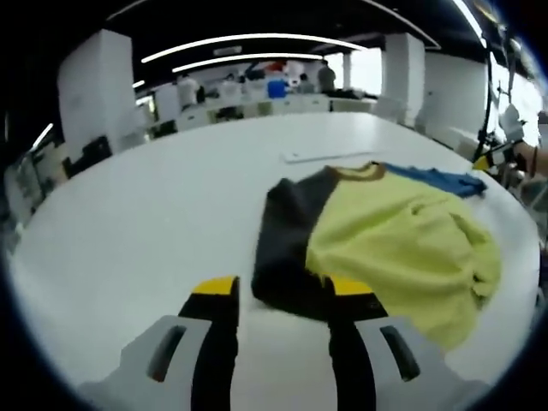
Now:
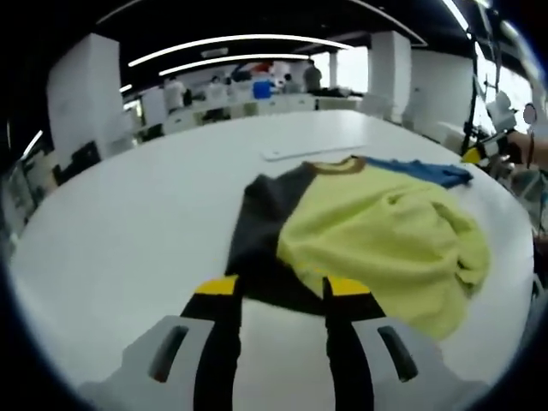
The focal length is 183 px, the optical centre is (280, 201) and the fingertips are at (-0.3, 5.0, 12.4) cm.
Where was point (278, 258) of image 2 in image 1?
[306, 268]
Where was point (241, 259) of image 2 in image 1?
[267, 268]
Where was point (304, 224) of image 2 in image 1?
[330, 232]
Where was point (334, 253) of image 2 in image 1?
[360, 263]
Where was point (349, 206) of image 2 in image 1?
[373, 215]
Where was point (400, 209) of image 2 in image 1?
[423, 220]
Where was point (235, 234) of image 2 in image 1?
[259, 239]
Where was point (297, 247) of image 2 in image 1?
[324, 256]
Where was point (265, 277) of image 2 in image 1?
[291, 287]
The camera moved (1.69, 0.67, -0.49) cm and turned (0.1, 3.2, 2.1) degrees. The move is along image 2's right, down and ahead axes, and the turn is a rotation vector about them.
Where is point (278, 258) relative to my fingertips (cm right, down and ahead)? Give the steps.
Same point in image 1: (306, 268)
Lens distortion: too large to triangulate
Estimated depth: about 15.3 cm
Right of the camera = (x - centre x) * depth / focal length = (278 - 280) * 15.3 / 183 = -0.2 cm
Down from the camera = (y - centre y) * depth / focal length = (258 - 201) * 15.3 / 183 = 4.8 cm
Offset = (right, down, depth) - fingertips = (-0.2, 4.8, 15.3) - (-0.3, 5.0, 12.4) = (0.1, -0.2, 2.9) cm
Between the fingers? no
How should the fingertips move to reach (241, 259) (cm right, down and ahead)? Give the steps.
Same point in image 1: (267, 268)
Lens distortion: too large to triangulate
Estimated depth: about 13.5 cm
Right of the camera: about -3.1 cm
Down from the camera: about 4.6 cm
Offset = (right, down, depth) - fingertips = (-3.1, 4.6, 13.5) - (-0.3, 5.0, 12.4) = (-2.8, -0.4, 1.1) cm
Between the fingers? maybe
